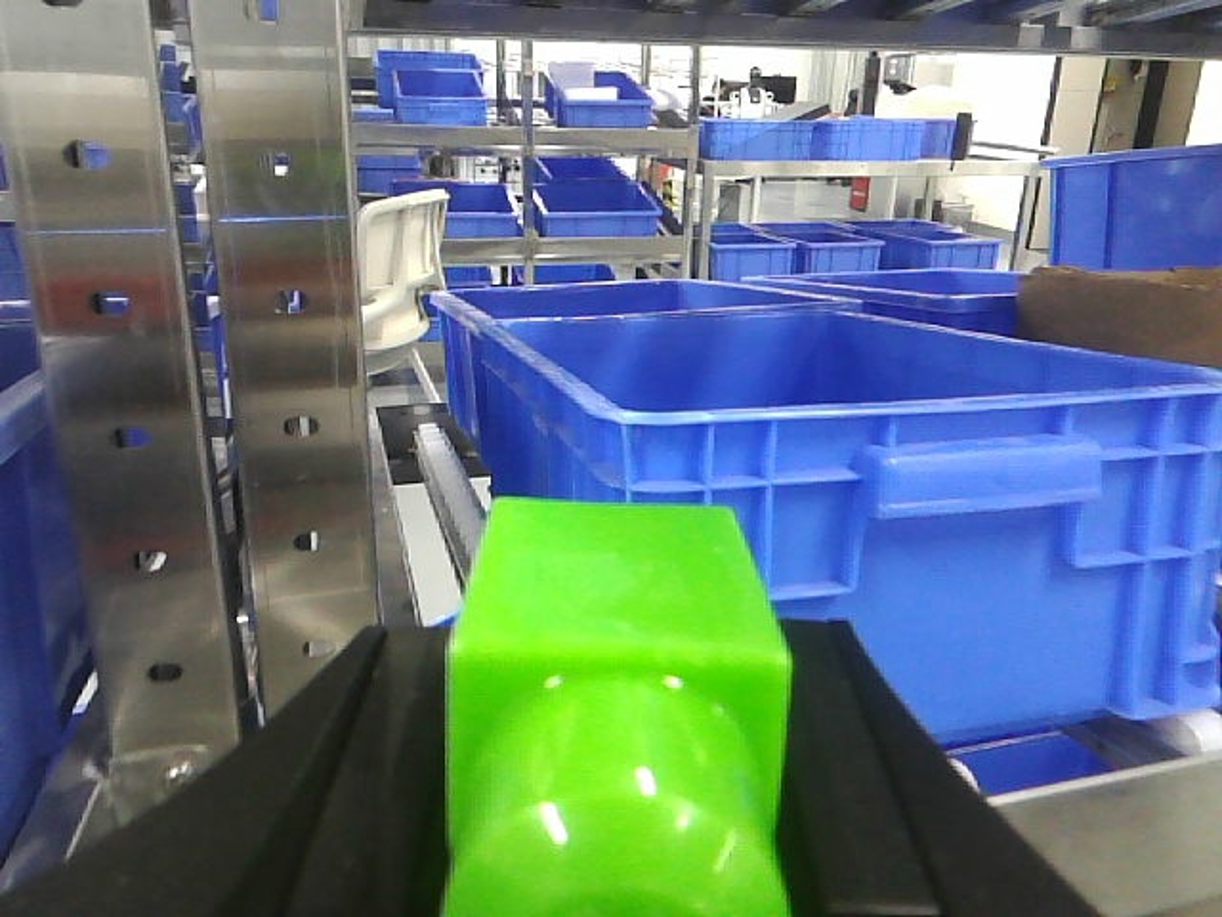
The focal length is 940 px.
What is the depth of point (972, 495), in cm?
38.1
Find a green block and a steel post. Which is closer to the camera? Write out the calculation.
Green block: at (615, 633), depth ≈ 9.0 cm
Steel post: at (115, 383), depth ≈ 33.9 cm
Compare the depths: 9.0 < 33.9
Answer: green block
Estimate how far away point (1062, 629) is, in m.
0.433
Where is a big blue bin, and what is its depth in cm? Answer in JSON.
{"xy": [860, 480], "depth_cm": 37.9}
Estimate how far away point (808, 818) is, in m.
0.081
